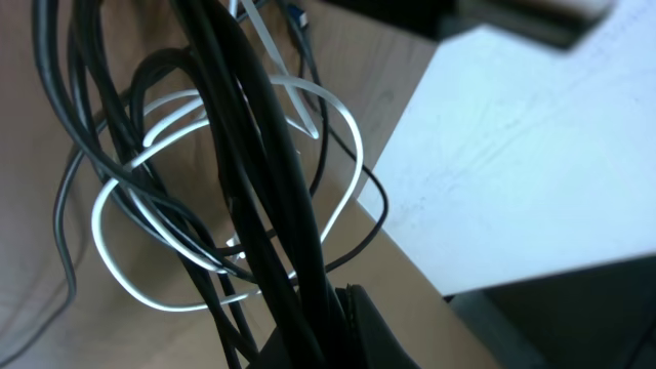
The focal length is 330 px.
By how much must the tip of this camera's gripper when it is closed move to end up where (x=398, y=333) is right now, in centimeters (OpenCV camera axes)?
(17.2, 34.2, 74.3)

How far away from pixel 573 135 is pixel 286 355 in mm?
435

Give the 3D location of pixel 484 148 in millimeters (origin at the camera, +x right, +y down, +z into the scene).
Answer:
(226, -54, 486)

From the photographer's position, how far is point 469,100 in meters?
0.459

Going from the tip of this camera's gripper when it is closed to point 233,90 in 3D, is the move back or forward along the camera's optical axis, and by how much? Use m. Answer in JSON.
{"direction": "back", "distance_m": 0.025}

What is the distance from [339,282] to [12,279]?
70.9 centimetres

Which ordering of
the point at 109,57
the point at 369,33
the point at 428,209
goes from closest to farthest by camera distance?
the point at 109,57 → the point at 369,33 → the point at 428,209

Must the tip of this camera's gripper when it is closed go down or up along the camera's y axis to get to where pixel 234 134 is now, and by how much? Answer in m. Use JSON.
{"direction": "up", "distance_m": 0.045}

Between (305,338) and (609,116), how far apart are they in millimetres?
408

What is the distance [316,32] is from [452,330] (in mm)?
844

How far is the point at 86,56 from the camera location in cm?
14.3

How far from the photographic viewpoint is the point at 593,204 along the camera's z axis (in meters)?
0.405

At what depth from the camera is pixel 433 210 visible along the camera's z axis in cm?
69.0

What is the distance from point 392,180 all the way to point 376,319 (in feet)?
2.270

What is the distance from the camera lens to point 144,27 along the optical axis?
0.514 feet

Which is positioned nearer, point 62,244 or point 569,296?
point 62,244

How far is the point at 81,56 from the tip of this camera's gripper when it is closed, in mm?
151

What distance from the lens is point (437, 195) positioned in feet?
2.128

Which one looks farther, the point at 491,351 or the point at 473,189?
the point at 491,351

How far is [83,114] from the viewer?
0.164 m

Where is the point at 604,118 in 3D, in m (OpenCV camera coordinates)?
(0.283, -0.069, 0.341)

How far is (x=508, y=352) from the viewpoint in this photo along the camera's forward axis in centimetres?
87.8

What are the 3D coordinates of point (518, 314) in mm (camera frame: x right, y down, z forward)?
(524, 361, 922)

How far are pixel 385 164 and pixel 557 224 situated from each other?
1.133 feet

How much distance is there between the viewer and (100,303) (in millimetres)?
372

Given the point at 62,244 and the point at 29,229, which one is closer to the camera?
the point at 29,229

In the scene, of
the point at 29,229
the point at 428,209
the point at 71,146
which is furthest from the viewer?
the point at 428,209
